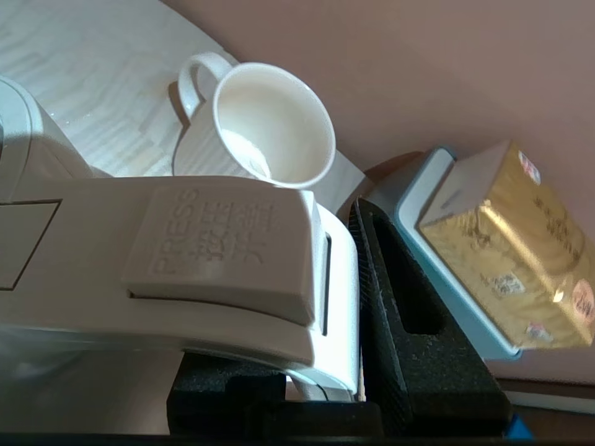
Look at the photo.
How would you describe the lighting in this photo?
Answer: Dim and uneven, with shadows
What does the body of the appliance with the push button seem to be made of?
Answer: Smooth plastic
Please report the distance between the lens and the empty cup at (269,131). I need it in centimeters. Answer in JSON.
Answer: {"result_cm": 31.1}
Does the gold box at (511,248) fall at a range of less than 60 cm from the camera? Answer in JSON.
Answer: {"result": true}
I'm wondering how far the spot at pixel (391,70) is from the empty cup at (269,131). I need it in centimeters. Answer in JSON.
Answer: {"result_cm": 12.1}
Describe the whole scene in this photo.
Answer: A white appliance with a raised push button marked PRESS fills the lower left, right next to black gripper fingers. Behind it, a white mug stands on a pale surface, and a shiny gold package sits in a light blue holder to the right. A plain pinkish-brown wall is in the background.
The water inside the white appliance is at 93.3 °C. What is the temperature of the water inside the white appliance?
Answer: The water is at 93.3 °C.
